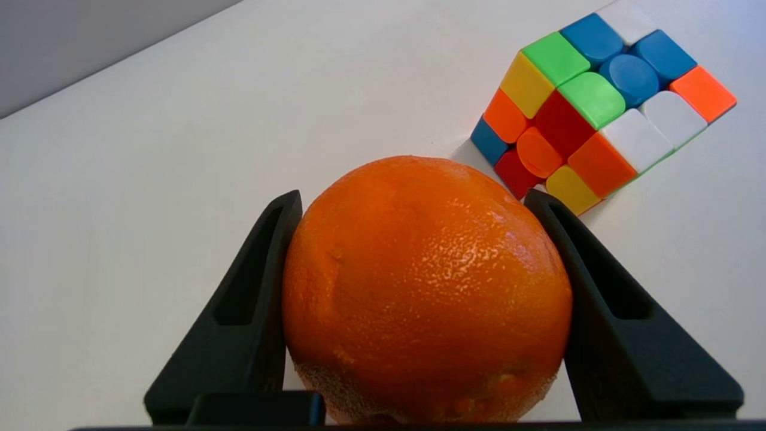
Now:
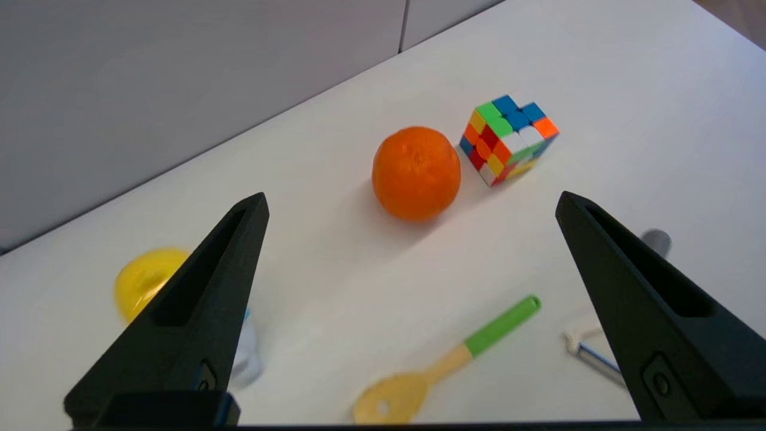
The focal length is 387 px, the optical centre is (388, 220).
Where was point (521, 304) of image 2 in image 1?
out of view
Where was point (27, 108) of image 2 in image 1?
out of view
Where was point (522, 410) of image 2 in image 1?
out of view
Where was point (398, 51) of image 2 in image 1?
out of view
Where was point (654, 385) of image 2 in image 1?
on the gripper
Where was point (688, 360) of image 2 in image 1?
on the gripper
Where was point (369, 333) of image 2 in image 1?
out of view
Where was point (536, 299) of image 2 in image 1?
out of view
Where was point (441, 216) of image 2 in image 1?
hidden
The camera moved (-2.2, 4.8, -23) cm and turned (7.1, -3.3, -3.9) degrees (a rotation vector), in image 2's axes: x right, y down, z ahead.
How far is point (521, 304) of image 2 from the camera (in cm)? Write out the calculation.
In image 1: out of view, so can't triangulate
Depth by eye ≈ 31.7 cm
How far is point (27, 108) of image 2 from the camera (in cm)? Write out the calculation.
In image 1: out of view, so can't triangulate
Depth by eye ≈ 24.1 cm
